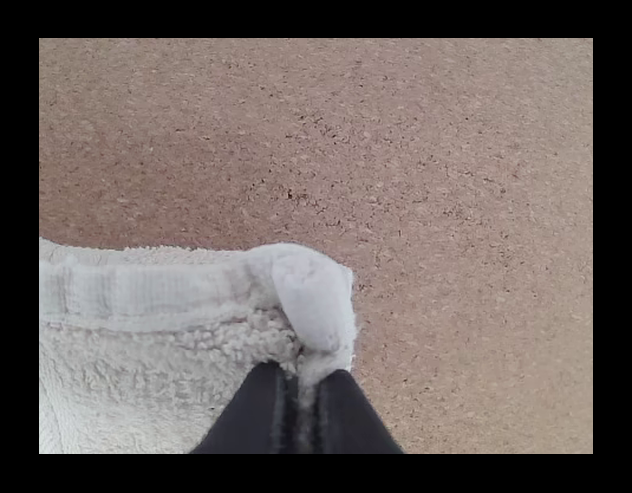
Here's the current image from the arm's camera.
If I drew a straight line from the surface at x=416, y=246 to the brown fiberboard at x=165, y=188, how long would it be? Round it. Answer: Best guess: 8cm.
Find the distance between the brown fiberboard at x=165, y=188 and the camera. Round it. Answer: That's 20cm.
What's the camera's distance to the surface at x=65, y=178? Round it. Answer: Approximately 20cm.
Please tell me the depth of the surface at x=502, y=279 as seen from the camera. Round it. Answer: I'd say 20cm.
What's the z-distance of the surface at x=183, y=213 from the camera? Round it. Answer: That's 20cm.
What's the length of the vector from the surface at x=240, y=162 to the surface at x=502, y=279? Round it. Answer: Estimated: 9cm.
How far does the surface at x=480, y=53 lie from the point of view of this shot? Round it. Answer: About 22cm.
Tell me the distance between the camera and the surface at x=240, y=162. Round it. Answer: About 20cm.
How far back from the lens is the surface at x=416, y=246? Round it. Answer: Its depth is about 20cm.
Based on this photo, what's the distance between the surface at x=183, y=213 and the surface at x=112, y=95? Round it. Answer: Looks like 5cm.
